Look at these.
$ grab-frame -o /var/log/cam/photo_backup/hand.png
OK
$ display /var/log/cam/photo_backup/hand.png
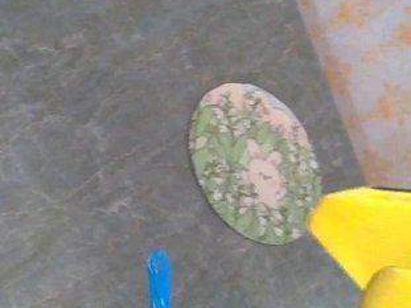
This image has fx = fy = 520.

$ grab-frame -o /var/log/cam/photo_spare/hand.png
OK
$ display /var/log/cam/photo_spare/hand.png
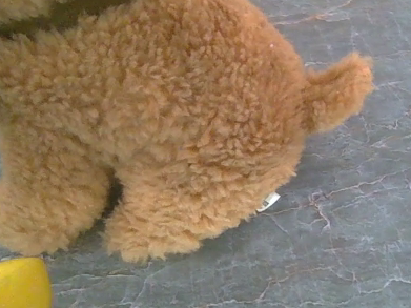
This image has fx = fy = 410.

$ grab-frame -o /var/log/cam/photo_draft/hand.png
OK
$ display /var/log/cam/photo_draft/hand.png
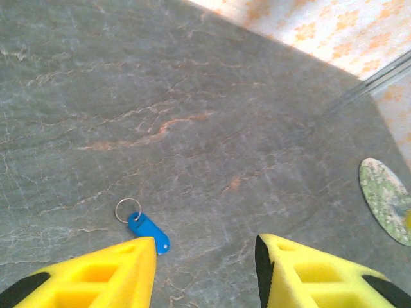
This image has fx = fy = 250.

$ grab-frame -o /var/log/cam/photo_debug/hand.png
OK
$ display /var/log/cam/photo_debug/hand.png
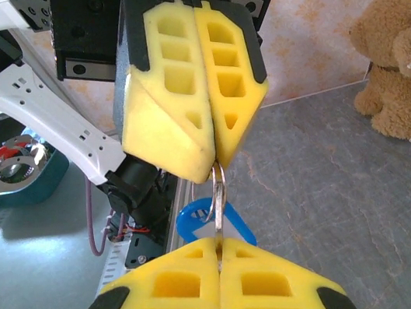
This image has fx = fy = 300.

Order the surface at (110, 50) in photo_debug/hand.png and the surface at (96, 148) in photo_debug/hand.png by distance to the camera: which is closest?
The surface at (110, 50) in photo_debug/hand.png is closer to the camera.

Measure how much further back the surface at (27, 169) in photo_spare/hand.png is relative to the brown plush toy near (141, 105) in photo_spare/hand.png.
by 0.026 m

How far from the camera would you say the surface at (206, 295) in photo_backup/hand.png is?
The camera is 0.461 m from the surface at (206, 295) in photo_backup/hand.png.

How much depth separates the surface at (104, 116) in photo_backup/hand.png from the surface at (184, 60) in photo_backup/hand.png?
It's 0.085 m deeper.

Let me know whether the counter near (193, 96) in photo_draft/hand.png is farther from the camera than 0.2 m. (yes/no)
Yes

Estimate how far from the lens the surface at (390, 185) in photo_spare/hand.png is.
About 0.206 m.

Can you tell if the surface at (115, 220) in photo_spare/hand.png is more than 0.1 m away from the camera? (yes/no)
Yes

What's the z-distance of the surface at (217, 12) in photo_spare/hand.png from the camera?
Its depth is about 0.157 m.

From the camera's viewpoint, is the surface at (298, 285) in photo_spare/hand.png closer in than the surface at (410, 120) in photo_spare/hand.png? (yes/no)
Yes

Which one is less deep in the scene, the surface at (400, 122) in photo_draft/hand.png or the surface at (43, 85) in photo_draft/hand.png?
The nearer one is the surface at (43, 85) in photo_draft/hand.png.

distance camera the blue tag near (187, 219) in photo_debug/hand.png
0.111 m.

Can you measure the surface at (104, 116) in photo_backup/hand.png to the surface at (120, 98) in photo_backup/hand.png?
The distance is about 0.028 m.

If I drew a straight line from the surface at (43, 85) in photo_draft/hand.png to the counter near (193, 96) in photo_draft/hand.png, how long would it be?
It comes to 0.180 m.

